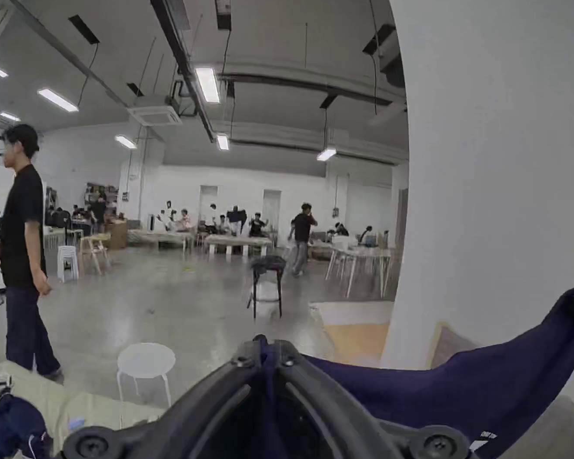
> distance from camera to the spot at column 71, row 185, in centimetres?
576 cm
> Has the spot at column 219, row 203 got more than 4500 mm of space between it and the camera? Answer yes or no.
yes
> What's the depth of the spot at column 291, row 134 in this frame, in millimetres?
7751 mm
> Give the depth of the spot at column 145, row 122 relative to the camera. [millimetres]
4688 mm
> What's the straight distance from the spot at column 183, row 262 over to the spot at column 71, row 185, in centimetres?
495 cm
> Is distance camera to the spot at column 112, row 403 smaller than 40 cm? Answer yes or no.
no
